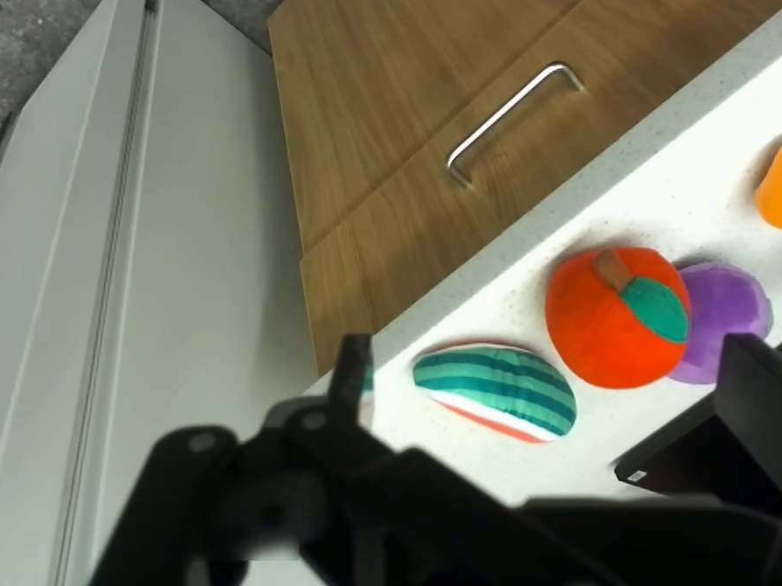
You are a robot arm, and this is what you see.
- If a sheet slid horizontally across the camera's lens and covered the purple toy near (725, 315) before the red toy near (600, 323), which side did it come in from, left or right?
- Right
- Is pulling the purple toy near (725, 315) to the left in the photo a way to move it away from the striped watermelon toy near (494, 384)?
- No
